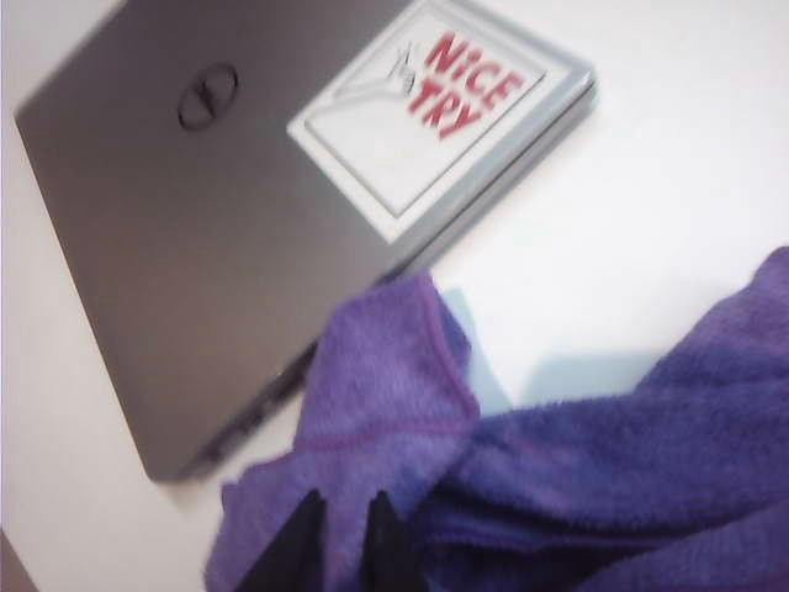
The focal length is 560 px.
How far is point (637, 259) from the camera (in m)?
0.19
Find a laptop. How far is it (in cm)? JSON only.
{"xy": [248, 160], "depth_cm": 26.2}
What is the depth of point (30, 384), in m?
0.30
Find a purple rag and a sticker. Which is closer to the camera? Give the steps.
Purple rag: at (654, 487), depth ~ 14.3 cm
Sticker: at (392, 130), depth ~ 22.9 cm
Depths: 14.3 < 22.9
Answer: purple rag
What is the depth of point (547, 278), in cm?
19.8
